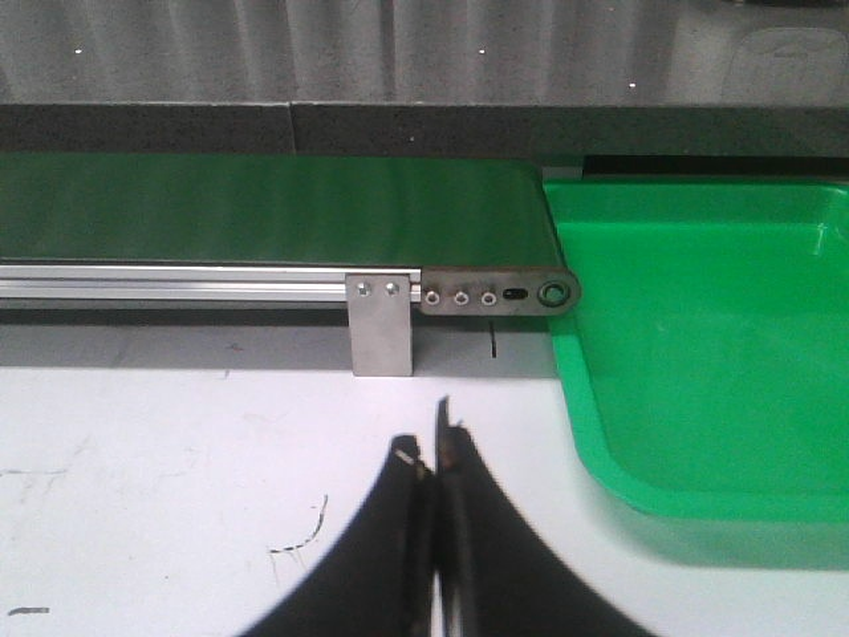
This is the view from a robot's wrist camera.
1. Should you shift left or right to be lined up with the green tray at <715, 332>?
Right
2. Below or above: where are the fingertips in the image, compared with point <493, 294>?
Below
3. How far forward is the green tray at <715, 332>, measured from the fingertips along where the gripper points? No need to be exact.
11 in
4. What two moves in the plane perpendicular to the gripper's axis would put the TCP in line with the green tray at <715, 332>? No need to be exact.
Right 7 in; down 3 in
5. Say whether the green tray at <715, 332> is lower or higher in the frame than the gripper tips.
Higher
